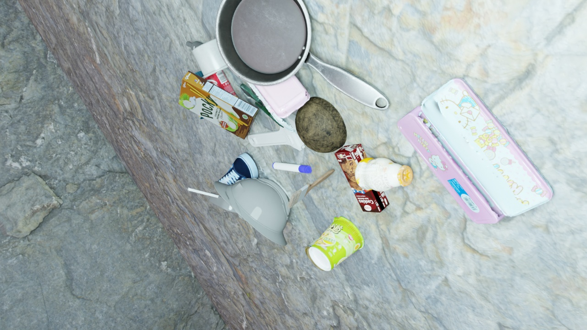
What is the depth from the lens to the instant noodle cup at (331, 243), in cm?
101.0
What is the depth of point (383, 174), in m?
0.74
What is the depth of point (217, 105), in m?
1.00
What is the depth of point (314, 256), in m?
1.15
